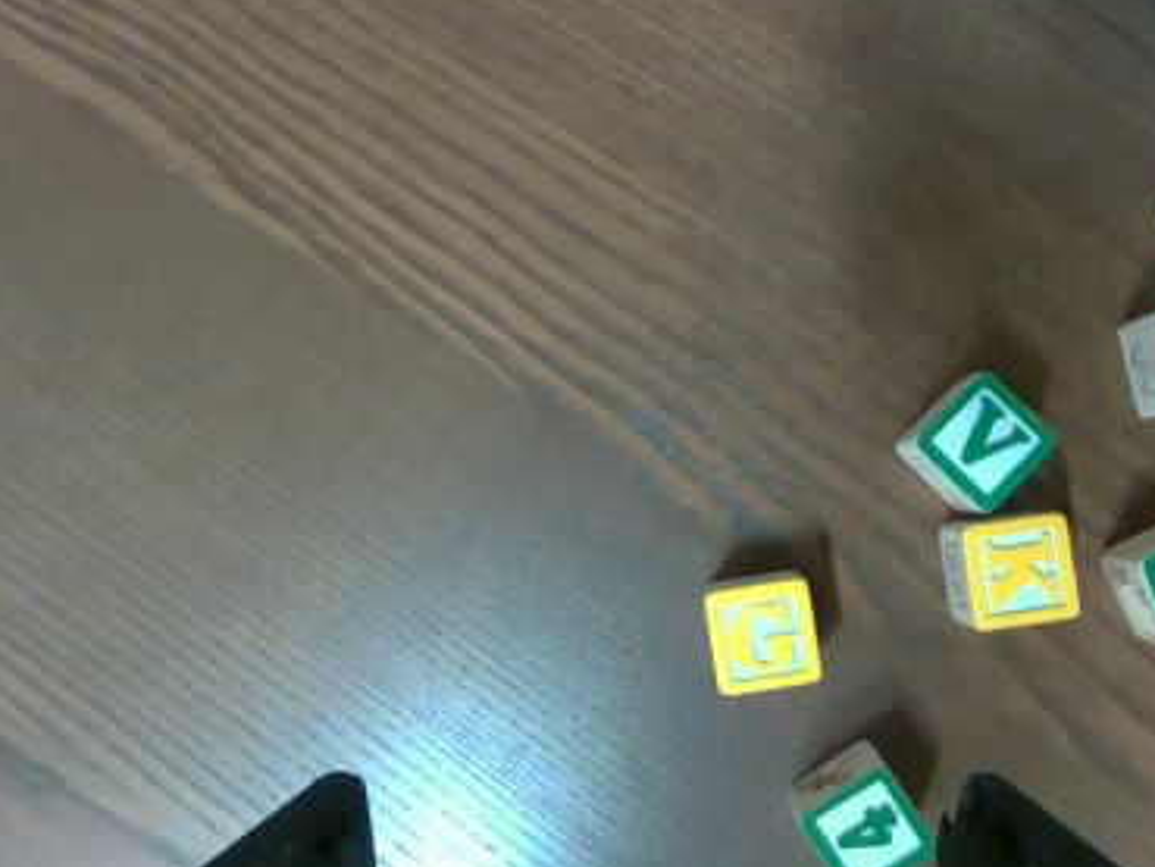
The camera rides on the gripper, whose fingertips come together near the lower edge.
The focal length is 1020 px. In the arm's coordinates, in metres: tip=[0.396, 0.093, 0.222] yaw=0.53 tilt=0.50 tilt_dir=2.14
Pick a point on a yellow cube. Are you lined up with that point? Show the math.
Yellow cube: pixel (762, 646)
Where the gripper would land: (661, 613)
Gap right in the picture ≈ 0.029 m
Gap up in the picture ≈ -0.006 m
Picture right, in the arm's axes = (cos(yaw), sin(yaw)) = (cos(0.53), sin(0.53)) = (0.863, 0.506)
Picture up, in the arm's axes = (-sin(yaw), cos(yaw)) = (-0.506, 0.863)
Move = gap right · picture right + gap up · picture up = 0.029 · (0.863, 0.506) + (-0.006) · (-0.506, 0.863) = (0.028, 0.009) m
New position = tip + move = (0.396, 0.093) + (0.028, 0.009) = (0.424, 0.102) m
Distance to move = √(0.028² + 0.009²) = 0.029 m
Lined up (within 0.02 m)? 0.029 ≥ 0.02, so no
